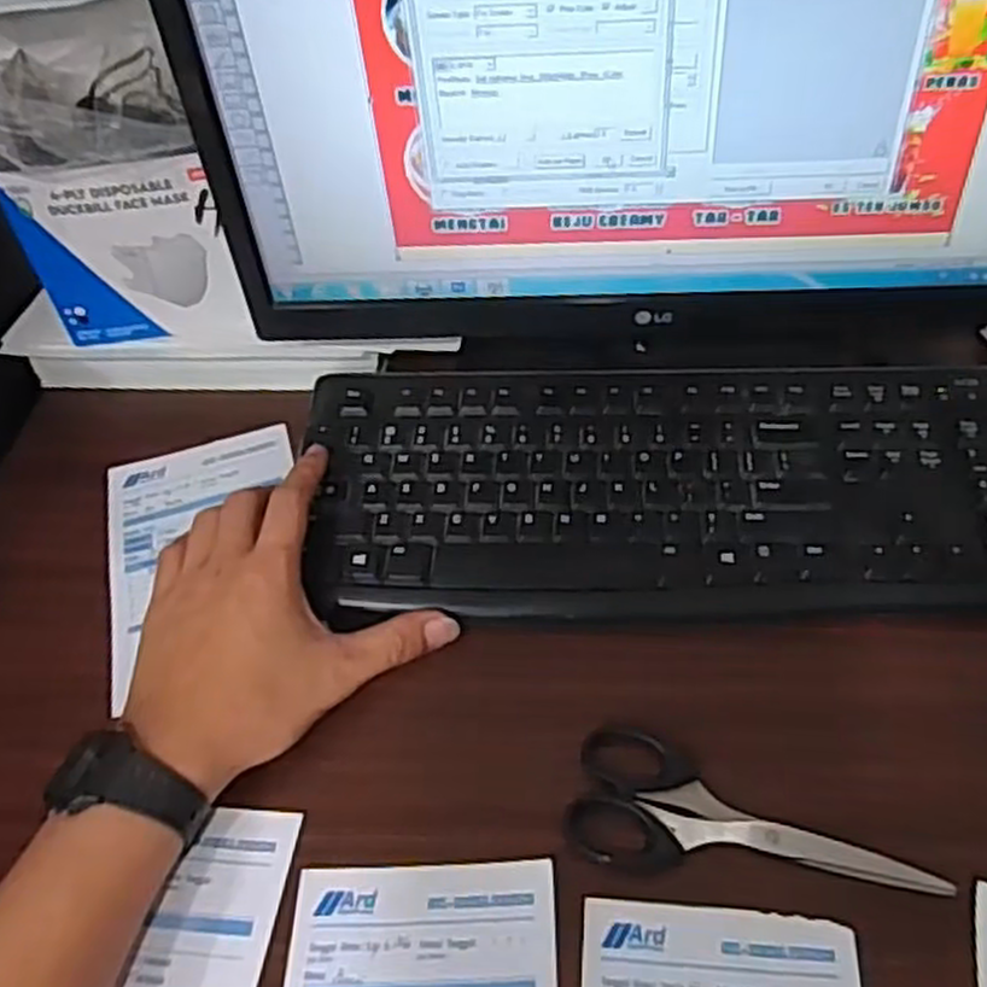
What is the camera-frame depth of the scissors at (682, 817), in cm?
37.2
